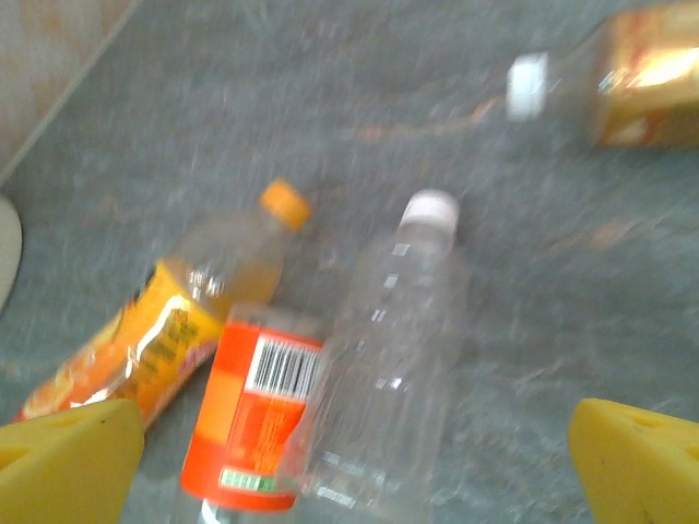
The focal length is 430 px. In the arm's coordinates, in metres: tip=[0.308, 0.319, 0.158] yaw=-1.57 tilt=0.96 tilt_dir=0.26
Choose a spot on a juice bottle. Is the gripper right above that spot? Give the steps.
Juice bottle: pixel (164, 328)
Going straight down, the gripper lands at: (438, 442)
Gap right in the picture ≈ -0.136 m
Gap up in the picture ≈ 0.057 m
Picture right, in the arm's axes = (cos(yaw), sin(yaw)) = (cos(-1.57), sin(-1.57)) = (0.001, -1.000)
Picture up, in the arm's axes = (-sin(yaw), cos(yaw)) = (1.000, 0.001)
Move = gap right * picture right + gap up * picture up = -0.136 * (0.001, -1.000) + 0.057 * (1.000, 0.001) = (0.057, 0.136) m
New position = tip + move = (0.308, 0.319) + (0.057, 0.136) = (0.365, 0.455) m
Length of the move = sqrt(0.057^2 + 0.136^2) = 0.147 m
Lined up (within 0.02 m)? 0.147 >= 0.02, so no
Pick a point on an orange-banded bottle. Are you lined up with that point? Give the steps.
Orange-banded bottle: pixel (257, 420)
Going straight down, the gripper lands at: (438, 442)
Gap right in the picture ≈ -0.075 m
Gap up in the picture ≈ 0.009 m
Picture right, in the arm's axes = (cos(yaw), sin(yaw)) = (cos(-1.57), sin(-1.57)) = (0.001, -1.000)
Picture up, in the arm's axes = (-sin(yaw), cos(yaw)) = (1.000, 0.001)
Move = gap right * picture right + gap up * picture up = -0.075 * (0.001, -1.000) + 0.009 * (1.000, 0.001) = (0.009, 0.075) m
New position = tip + move = (0.308, 0.319) + (0.009, 0.075) = (0.317, 0.394) m
Length of the move = sqrt(0.009^2 + 0.075^2) = 0.076 m
Lined up (within 0.02 m)? 0.076 >= 0.02, so no
